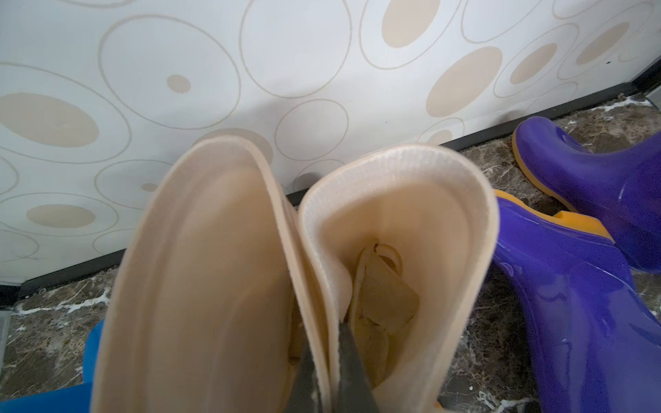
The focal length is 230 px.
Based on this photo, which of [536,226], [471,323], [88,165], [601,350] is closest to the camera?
[601,350]

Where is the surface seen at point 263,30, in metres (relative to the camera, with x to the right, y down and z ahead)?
(-0.054, -0.136, 0.191)

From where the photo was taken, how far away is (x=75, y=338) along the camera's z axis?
1.080 ft

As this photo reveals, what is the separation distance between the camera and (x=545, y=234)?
0.269 metres

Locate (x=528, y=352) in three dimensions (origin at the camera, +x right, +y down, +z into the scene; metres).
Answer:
(0.254, 0.173, 0.291)

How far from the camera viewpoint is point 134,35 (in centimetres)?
16.7

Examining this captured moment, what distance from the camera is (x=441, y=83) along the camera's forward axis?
0.312 m

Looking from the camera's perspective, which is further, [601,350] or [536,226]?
[536,226]

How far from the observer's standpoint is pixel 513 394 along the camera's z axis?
0.277 m

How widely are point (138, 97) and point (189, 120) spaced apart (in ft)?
0.142

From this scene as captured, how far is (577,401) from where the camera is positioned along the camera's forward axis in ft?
0.653

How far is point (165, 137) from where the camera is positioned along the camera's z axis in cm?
24.9

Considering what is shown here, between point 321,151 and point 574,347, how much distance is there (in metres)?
0.342

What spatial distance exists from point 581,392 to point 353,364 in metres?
0.271

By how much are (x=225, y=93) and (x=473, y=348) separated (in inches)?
15.88

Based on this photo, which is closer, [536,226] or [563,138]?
[536,226]

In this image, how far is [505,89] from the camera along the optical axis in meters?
0.365
